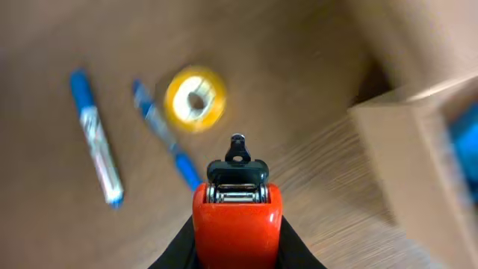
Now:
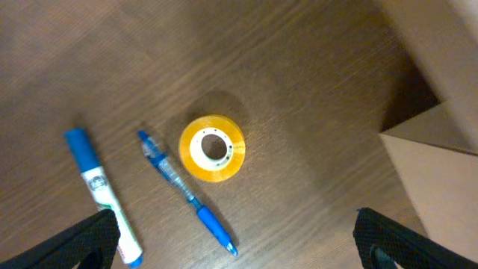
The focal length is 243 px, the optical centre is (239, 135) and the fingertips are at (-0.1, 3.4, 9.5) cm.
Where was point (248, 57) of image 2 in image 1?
[237, 24]
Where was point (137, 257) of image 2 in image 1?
[118, 196]
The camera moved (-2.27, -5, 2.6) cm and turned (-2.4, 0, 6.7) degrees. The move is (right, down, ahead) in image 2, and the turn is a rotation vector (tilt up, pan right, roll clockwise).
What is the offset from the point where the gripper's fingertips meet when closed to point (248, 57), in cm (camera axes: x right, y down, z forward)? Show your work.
Match in image 1: (237, 24)
Lens distortion: small
Without the rotation = (237, 24) rotated by (2.4, 0, -6.7) degrees = (223, 12)
Disparity in y = 12 - 57 = -45 px
Pixels from centre = 12 - 135 = -123 px
Depth = (focal length * move down - pixels from centre * move ahead) / disparity = (243 * (-5) - (-123) * 2.6) / (-45) = (-1215 - (-319.8)) / (-45) = -895.2 / (-45) = 19.9 cm
Right of the camera = (x - centre x) * depth / focal length = (248 - 239) * 19.9 / 243 = 0.7 cm
Down from the camera = (y - centre y) * depth / focal length = (57 - 135) * 19.9 / 243 = -6.4 cm
From the fingertips = (right, down, depth) - fingertips = (0.7, -6.4, 19.9) - (-0.1, 3.4, 9.5) = (0.8, -9.8, 10.4) cm
Between the fingers? no
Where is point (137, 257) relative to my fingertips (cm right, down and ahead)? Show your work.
Match in image 1: (118, 196)
Lens distortion: small
Without the rotation = (118, 196) rotated by (2.4, 0, -6.7) degrees = (127, 199)
Disparity in y = 199 - 257 = -58 px
Pixels from centre = 199 - 135 = 64 px
Depth = (focal length * move down - pixels from centre * move ahead) / disparity = (243 * (-5) - 64 * 2.6) / (-58) = (-1215 - 166.4) / (-58) = -1381.4 / (-58) = 23.8 cm
Right of the camera: about -10.1 cm
Down from the camera: about 12.1 cm
From the fingertips = (right, down, depth) - fingertips = (-10.1, 12.1, 23.8) - (-0.1, 3.4, 9.5) = (-10.0, 8.7, 14.3) cm
Between the fingers? no
